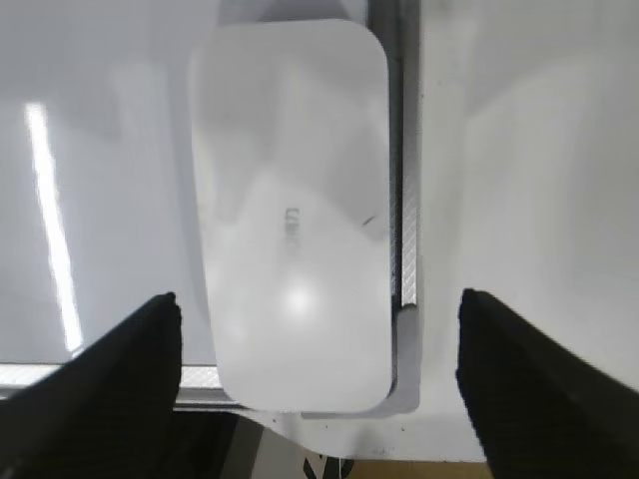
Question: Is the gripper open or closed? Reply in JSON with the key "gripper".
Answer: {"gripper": "open"}

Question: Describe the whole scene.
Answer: A white, rounded rectangular object with a small mark near its middle fills the centre of the view. Pale, smooth surfaces lie on both sides of it, with a bright streak of reflected light on the left. Two dark, blurry gripper fingers reach in from the bottom corners.

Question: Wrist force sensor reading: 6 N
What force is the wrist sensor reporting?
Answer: The wrist sensor is reporting 6 N.

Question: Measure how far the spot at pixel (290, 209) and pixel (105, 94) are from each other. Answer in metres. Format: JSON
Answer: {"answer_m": 0.089}

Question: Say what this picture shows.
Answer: It shows a close view of a white rounded rectangular object against pale surfaces, with dark gripper fingers at the lower left and right.

